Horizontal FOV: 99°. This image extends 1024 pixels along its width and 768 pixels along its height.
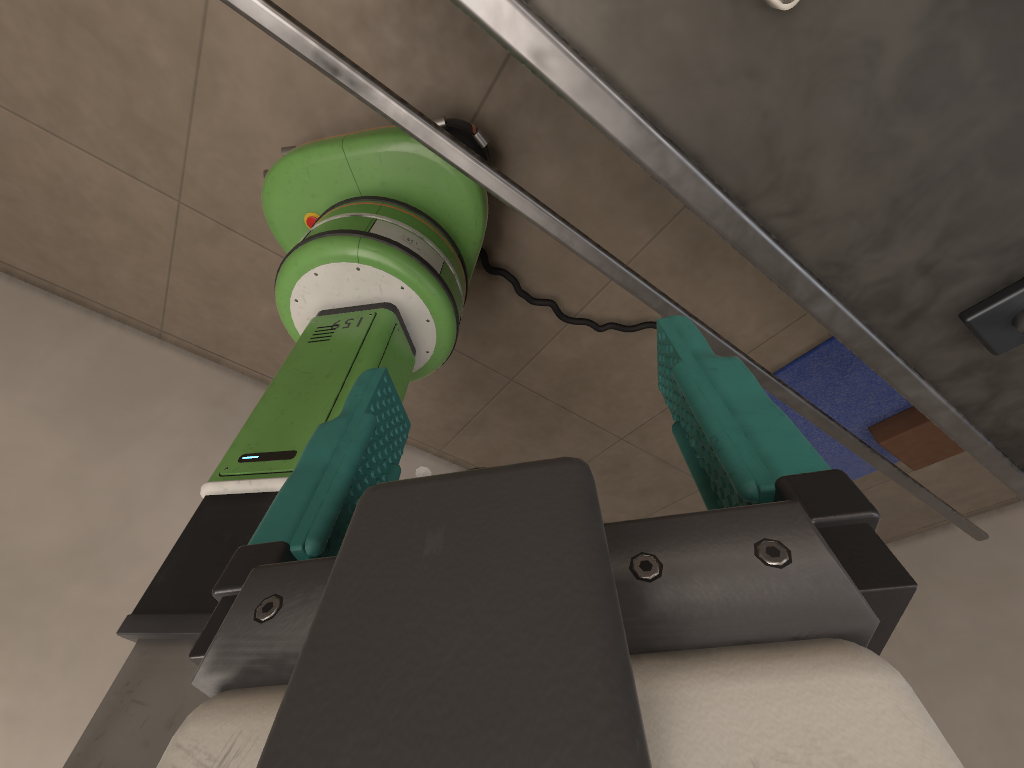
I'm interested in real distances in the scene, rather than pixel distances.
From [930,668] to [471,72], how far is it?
3.224 meters

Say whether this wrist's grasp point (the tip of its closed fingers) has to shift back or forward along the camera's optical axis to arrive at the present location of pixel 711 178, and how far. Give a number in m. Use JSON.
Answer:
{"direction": "forward", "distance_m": 0.292}

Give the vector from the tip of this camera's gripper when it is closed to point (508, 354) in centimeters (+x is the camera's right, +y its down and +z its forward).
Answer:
(-1.7, -10.8, 148.1)

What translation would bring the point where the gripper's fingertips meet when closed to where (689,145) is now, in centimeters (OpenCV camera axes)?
(17.6, -23.9, 28.3)

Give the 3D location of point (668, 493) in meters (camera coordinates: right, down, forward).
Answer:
(0.808, 0.565, 2.247)

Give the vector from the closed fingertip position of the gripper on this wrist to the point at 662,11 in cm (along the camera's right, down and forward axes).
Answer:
(12.4, -31.4, 21.2)

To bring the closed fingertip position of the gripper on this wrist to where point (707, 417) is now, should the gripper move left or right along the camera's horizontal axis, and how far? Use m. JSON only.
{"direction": "right", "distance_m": 0.042}

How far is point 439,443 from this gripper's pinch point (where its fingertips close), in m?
1.944

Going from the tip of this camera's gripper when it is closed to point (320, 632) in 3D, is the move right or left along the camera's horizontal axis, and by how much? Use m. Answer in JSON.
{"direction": "left", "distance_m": 0.023}

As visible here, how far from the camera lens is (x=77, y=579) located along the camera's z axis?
1182 mm

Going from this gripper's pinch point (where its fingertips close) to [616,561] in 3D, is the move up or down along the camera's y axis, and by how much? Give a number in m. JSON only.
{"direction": "down", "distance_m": 0.030}

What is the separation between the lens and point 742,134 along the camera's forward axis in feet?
1.417

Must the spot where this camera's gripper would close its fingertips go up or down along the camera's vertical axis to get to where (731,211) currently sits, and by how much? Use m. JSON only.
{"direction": "up", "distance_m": 0.182}

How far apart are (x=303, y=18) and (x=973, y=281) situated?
1.318m

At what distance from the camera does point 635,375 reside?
1.681 m

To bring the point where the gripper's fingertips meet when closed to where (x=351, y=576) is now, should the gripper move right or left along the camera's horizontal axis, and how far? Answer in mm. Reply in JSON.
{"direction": "left", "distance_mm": 22}

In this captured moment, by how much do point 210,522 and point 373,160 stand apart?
29.87 inches

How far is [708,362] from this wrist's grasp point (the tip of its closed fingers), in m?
0.064

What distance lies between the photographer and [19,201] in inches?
51.72

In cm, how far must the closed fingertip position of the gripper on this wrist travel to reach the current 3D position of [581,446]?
190.1
